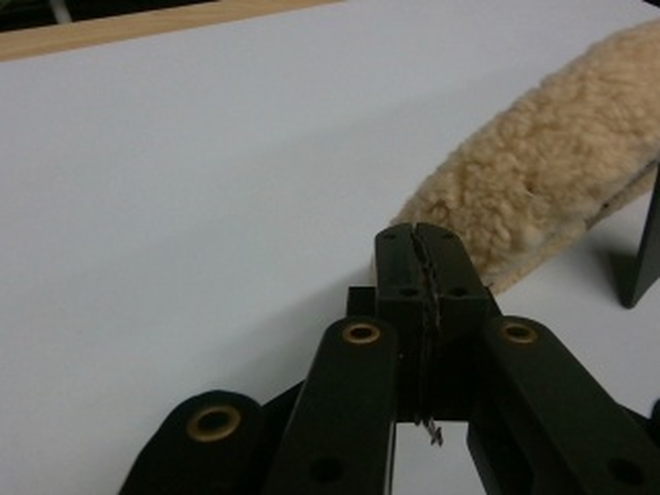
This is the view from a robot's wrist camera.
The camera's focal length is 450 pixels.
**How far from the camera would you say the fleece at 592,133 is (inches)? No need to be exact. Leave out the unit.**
3

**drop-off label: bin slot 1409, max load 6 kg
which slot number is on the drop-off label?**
slot 1409

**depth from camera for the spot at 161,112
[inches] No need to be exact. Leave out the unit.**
11

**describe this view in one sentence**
A closed black gripper points at a tan, fuzzy, elongated object lying on a white surface with a wooden strip along the far edge.

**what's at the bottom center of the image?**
It's a black robot gripper with its jaws closed.

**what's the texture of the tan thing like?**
It's fluffy and nubby, like curly fleece.

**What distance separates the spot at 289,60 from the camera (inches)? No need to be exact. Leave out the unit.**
13

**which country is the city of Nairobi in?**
Nairobi is in Kenya.

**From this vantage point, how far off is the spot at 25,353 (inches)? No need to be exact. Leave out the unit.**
7

